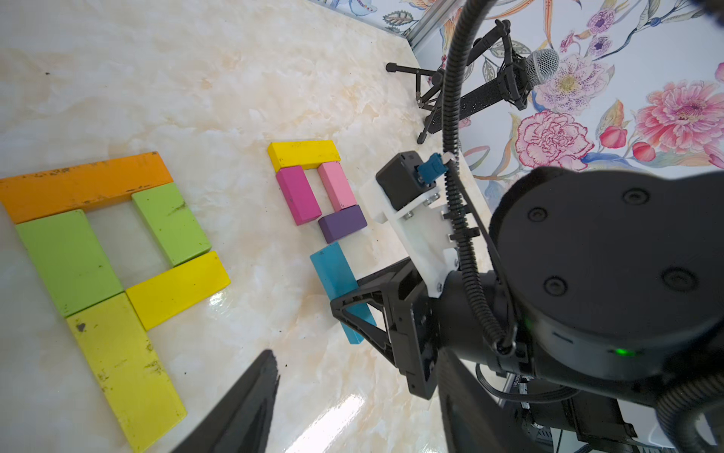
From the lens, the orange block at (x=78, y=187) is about 17.2 centimetres away.
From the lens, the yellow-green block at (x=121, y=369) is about 15.7 centimetres away.
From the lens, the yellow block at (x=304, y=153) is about 30.3 centimetres away.
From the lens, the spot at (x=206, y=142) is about 25.1 centimetres away.
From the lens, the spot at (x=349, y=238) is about 32.3 centimetres away.
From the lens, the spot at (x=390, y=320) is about 16.9 centimetres away.
